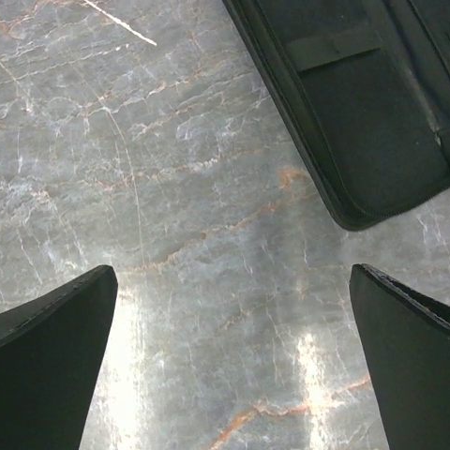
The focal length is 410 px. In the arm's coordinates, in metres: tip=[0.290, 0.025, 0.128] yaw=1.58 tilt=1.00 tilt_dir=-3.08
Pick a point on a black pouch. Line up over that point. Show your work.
Black pouch: pixel (424, 86)
Going straight down, the gripper lands at: (249, 272)
Offset right in the picture: about 0.113 m
Offset up in the picture: about 0.118 m
Picture right, in the arm's axes = (cos(yaw), sin(yaw)) = (cos(1.58), sin(1.58)) = (-0.009, 1.000)
Picture up, in the arm's axes = (-sin(yaw), cos(yaw)) = (-1.000, -0.009)
Move = offset right * picture right + offset up * picture up = 0.113 * (-0.009, 1.000) + 0.118 * (-1.000, -0.009) = (-0.119, 0.112) m
Goal = tip + move = (0.290, 0.025) + (-0.119, 0.112) = (0.171, 0.137) m
Length of the move = sqrt((-0.119)^2 + 0.112^2) = 0.163 m
Lined up already (within 0.02 m)? 0.163 >= 0.02, so no
